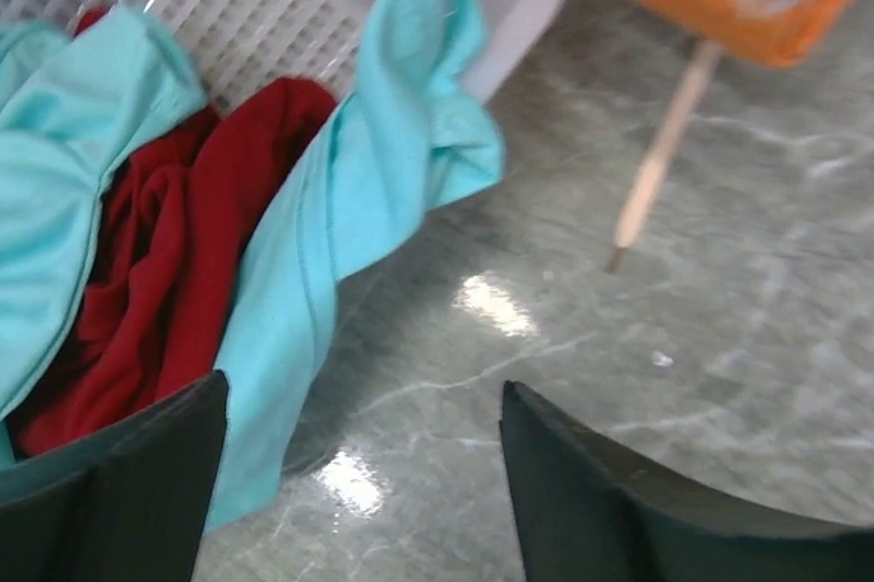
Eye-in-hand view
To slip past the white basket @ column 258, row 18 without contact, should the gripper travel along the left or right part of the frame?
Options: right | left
right
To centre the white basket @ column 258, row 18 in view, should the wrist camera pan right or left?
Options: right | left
left
